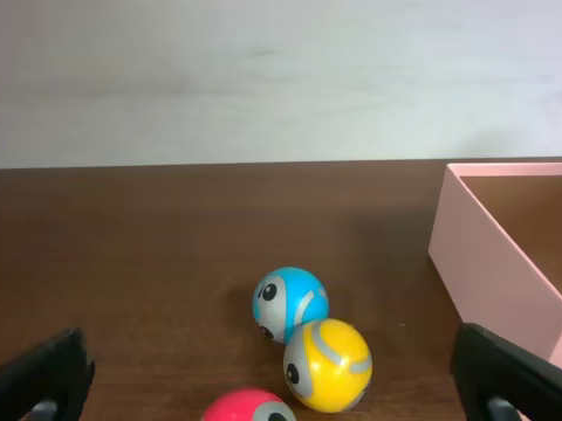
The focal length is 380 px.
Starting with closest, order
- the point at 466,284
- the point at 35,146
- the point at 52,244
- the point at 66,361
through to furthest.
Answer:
the point at 66,361 < the point at 466,284 < the point at 52,244 < the point at 35,146

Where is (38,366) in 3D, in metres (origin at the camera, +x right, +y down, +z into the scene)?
(-0.048, 0.031, 0.074)

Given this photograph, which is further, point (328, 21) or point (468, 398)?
point (328, 21)

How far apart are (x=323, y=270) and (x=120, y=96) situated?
0.42 m

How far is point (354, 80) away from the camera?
567 millimetres

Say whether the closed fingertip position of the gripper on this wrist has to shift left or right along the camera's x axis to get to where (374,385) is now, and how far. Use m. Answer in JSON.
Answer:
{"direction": "right", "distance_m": 0.069}

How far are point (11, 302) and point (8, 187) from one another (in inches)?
11.64

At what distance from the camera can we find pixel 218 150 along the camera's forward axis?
618mm

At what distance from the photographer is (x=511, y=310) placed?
0.822ft

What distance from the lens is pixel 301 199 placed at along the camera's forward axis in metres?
0.51

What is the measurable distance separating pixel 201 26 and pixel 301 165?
249 millimetres

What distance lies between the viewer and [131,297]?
0.36 meters

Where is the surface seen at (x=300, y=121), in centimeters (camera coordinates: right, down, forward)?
(3.0, -14.0, 59.6)

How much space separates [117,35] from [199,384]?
0.49 meters

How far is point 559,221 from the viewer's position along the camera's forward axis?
37.3 cm

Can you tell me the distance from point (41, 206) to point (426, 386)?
0.52 meters

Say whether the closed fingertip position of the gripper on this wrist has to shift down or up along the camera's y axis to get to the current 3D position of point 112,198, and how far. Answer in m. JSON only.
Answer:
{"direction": "up", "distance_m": 0.051}

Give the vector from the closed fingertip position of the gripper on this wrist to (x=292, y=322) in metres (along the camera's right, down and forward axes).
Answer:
(0.010, 0.046, 0.178)

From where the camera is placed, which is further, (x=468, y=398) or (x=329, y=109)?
(x=329, y=109)

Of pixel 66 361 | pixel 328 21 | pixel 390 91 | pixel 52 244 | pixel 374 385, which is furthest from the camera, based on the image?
pixel 390 91

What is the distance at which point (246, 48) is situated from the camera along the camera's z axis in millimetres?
545

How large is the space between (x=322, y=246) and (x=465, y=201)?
0.518 ft

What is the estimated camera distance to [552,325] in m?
0.21

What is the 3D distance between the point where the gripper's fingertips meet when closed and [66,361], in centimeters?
4.7

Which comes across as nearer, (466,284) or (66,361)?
(66,361)

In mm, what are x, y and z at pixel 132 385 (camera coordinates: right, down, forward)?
(-109, 128, 275)

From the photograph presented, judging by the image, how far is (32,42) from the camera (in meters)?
0.54
